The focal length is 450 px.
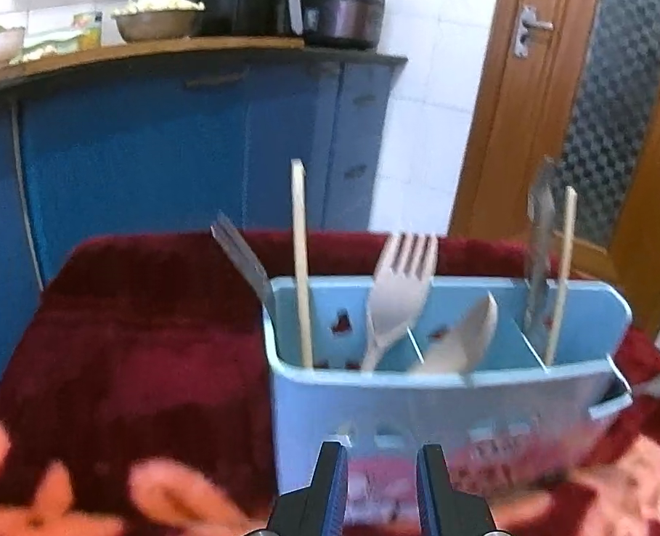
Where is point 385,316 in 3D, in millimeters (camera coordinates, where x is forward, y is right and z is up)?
(206, 25, -22)

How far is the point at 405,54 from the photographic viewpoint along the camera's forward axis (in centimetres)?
138.8

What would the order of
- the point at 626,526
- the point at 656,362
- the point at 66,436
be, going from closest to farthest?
1. the point at 626,526
2. the point at 66,436
3. the point at 656,362

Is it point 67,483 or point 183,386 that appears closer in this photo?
point 67,483

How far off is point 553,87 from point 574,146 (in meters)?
0.204

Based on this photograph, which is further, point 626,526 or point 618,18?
point 618,18

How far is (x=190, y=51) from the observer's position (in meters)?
0.616

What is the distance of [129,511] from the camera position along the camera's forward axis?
0.208m

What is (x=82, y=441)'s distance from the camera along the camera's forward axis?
0.233 m

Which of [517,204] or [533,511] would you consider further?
[517,204]

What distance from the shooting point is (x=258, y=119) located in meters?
0.881

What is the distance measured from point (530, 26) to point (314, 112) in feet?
2.479

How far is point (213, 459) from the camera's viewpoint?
24.2 centimetres

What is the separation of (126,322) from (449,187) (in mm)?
1351

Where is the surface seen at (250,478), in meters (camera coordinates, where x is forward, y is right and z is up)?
(0.236, -0.049, -0.119)

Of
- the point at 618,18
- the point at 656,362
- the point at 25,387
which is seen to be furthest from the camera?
the point at 618,18

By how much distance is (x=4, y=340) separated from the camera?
47.8cm

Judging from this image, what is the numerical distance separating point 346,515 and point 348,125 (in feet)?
3.932

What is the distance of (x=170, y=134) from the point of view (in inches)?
26.65

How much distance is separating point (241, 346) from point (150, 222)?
469 millimetres

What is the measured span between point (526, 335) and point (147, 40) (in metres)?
0.927

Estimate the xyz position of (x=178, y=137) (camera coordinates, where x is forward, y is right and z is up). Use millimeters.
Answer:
(696, -253, 221)

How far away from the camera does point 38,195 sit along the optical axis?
1.598ft
